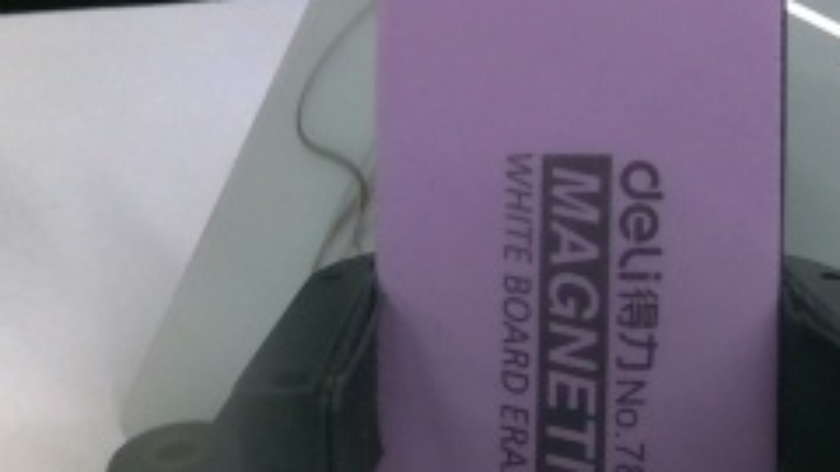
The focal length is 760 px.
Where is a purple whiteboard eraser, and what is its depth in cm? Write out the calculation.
Position in the image: (579, 242)
Edge pixels: (383, 288), (775, 293)
Span in pixels = sqrt((775 - 383)**2 + (293 - 288)**2) = 392 px
True span ~ 4.5 cm
Distance from the camera = focal length * true span / span in pixels = 760 * 4.5 / 392 = 8.7 cm
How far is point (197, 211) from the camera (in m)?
0.339
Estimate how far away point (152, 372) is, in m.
0.236
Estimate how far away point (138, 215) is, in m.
0.326
